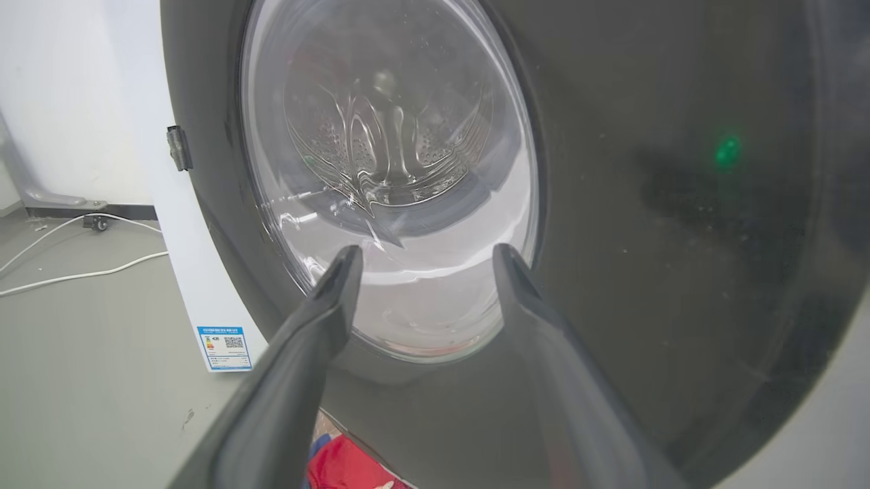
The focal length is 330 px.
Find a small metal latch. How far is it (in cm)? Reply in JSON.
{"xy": [177, 138], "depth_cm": 34.7}
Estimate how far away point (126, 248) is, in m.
0.902
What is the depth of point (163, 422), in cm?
53.3
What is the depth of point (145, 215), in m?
1.023
